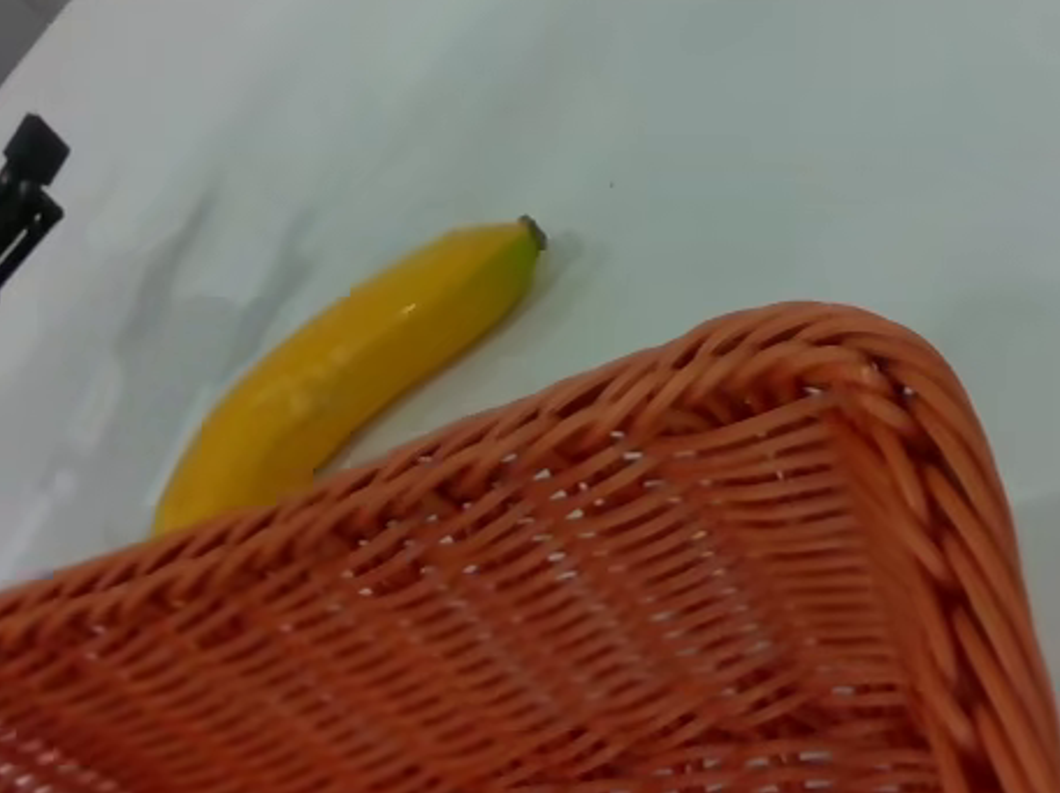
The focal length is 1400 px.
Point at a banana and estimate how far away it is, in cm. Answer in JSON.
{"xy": [418, 314], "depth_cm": 47.9}
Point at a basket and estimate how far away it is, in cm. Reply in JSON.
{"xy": [655, 659], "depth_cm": 34.1}
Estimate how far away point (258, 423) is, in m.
0.489
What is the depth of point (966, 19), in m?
0.458
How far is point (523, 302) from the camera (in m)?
0.493
